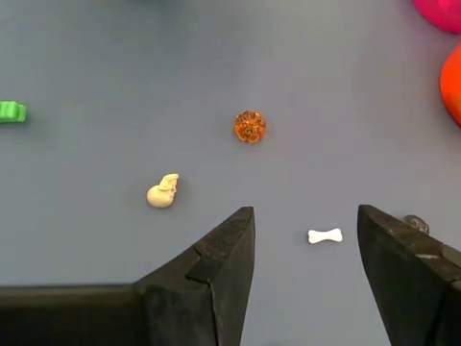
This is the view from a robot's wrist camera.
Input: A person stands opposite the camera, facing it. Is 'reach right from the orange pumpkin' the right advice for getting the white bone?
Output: No
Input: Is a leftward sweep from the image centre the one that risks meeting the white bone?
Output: No
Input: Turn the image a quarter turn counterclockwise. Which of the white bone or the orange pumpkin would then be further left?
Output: The orange pumpkin
